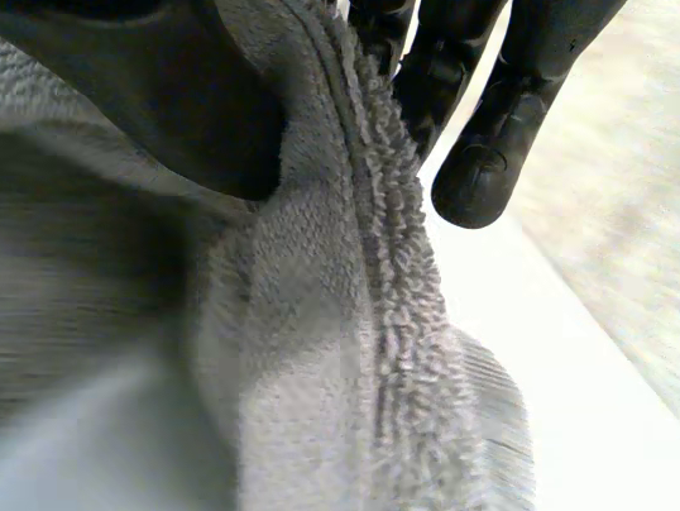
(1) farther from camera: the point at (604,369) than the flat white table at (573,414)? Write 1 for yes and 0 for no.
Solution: 1
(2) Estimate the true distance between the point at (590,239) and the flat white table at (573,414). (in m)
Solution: 0.288 meters
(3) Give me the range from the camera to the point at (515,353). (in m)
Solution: 0.414 meters
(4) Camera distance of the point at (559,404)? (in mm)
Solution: 404 millimeters
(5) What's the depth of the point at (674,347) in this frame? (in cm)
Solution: 57.2 centimeters
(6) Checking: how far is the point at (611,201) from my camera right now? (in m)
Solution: 0.610 meters
